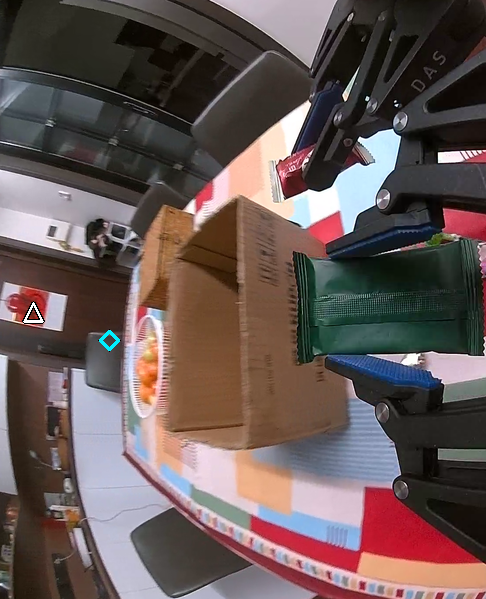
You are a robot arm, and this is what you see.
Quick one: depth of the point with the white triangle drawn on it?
~1.863 m.

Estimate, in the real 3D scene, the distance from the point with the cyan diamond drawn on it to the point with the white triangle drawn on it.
~1.039 m.

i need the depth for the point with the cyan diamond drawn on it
~1.595 m.

